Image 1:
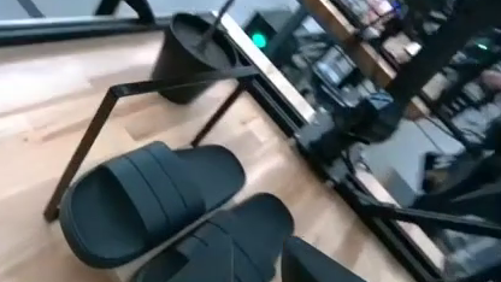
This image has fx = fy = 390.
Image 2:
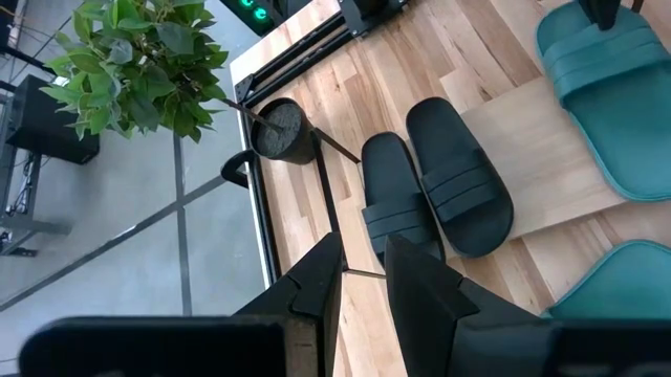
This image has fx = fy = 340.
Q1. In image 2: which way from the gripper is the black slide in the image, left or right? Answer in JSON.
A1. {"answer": "right"}

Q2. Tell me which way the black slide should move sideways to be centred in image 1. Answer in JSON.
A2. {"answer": "right"}

